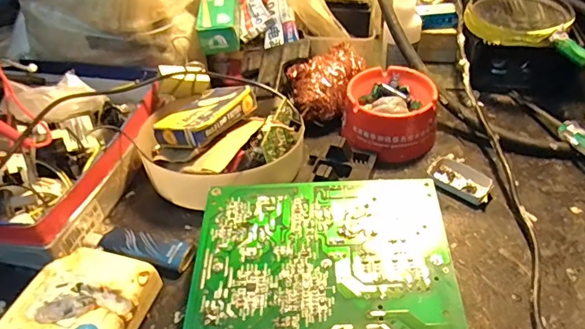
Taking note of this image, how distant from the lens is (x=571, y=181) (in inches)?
14.43

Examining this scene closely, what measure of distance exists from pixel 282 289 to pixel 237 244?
4.4 cm

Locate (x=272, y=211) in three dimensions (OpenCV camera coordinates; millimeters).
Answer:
(-13, 32, 303)

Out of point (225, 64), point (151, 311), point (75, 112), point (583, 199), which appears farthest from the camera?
point (225, 64)

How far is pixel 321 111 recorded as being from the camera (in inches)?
16.64

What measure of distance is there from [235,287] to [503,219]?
0.211 meters

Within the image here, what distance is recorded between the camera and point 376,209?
0.297 meters

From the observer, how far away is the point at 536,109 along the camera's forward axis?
423 millimetres

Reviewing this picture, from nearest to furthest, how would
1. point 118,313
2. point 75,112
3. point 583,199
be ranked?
point 118,313
point 583,199
point 75,112

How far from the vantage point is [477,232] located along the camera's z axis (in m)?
0.331

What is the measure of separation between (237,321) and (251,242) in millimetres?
51

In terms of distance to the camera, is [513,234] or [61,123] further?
[61,123]

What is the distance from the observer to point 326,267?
0.271 m

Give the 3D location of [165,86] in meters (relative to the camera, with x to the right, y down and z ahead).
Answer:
(-0.112, -0.069, 0.405)

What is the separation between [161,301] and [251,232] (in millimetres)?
79

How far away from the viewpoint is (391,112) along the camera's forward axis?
0.382 metres

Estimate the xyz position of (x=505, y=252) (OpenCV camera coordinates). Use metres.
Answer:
(0.153, 0.063, 0.317)

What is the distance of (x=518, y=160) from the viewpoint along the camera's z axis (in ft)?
1.267

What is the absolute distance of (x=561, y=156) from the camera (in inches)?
15.10

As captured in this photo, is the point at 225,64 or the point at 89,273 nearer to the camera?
the point at 89,273

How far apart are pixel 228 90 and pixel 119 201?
0.134 meters

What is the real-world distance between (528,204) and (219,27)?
306 millimetres
